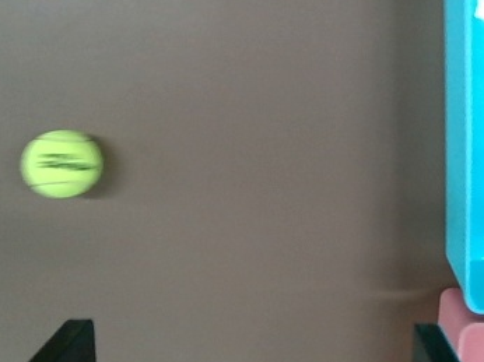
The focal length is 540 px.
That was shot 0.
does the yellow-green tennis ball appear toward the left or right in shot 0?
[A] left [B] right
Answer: [A] left
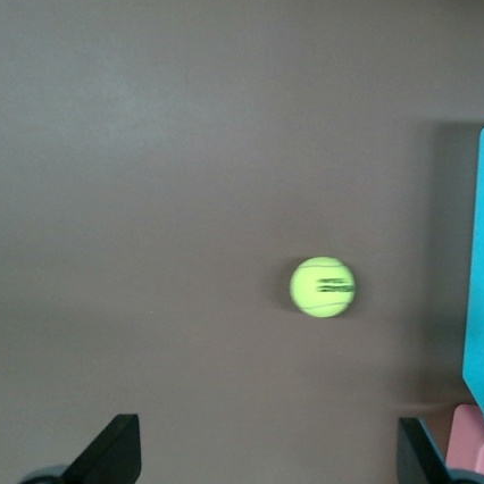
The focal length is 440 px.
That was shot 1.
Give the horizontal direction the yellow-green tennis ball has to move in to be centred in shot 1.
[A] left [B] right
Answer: [A] left
